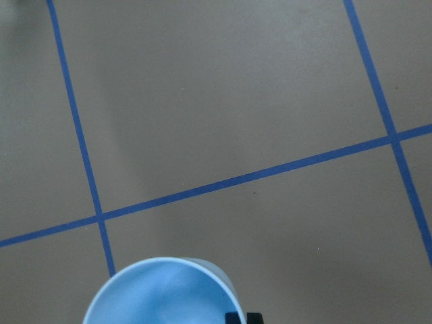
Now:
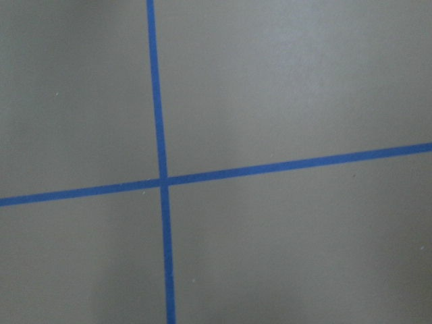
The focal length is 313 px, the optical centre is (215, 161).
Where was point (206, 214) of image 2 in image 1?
[134, 241]
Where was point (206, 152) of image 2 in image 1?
[128, 190]
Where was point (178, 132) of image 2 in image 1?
[104, 176]
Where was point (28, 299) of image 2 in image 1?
out of view
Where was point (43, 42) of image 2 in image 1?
out of view
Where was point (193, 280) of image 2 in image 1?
hidden
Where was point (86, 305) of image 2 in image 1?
out of view
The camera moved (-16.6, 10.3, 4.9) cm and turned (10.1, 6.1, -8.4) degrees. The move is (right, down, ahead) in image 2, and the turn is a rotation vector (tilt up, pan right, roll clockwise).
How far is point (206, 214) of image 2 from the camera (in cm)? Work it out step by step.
In image 1: (134, 241)
Lens distortion: small
With the camera's turn undone = (134, 241) rotated by (-10.1, -6.1, 8.4) degrees = (75, 290)
Disparity in x = 75 − 206 = -131 px
Pixels from centre = 75 − 215 = -140 px
Depth = (focal length × move right − pixels from centre × move ahead) ÷ disparity = (313 × (-16.6) − (-140) × 4.9) ÷ (-131) = (-5195.8 − (-686)) ÷ (-131) = -4509.8 ÷ (-131) = 34.4 cm
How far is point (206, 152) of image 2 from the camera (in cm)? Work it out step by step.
In image 1: (128, 190)
Lens distortion: small
With the camera's turn undone = (128, 190) rotated by (-10.1, -6.1, 8.4) degrees = (80, 233)
Disparity in x = 80 − 206 = -126 px
Pixels from centre = 80 − 215 = -135 px
Depth = (focal length × move right − pixels from centre × move ahead) ÷ disparity = (313 × (-16.6) − (-135) × 4.9) ÷ (-126) = (-5195.8 − (-661.5)) ÷ (-126) = -4534.3 ÷ (-126) = 36.0 cm
